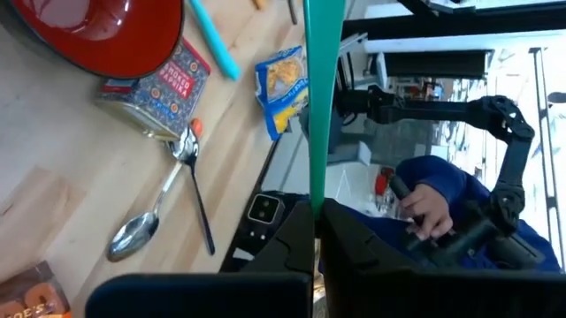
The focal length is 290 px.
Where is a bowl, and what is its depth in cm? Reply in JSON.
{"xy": [98, 36], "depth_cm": 19.1}
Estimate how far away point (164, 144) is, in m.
0.296
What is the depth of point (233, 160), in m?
0.409
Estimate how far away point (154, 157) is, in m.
0.288
